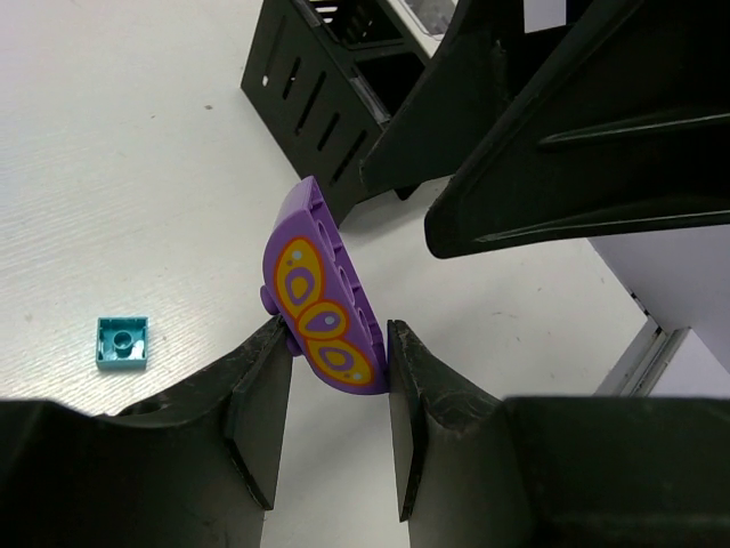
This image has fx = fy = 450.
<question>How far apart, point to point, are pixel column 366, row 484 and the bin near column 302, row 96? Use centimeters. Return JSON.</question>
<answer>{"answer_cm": 33.7}</answer>
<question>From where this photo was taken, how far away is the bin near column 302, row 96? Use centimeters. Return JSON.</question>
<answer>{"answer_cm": 40.0}</answer>
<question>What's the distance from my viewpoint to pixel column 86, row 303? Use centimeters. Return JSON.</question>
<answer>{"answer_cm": 32.8}</answer>
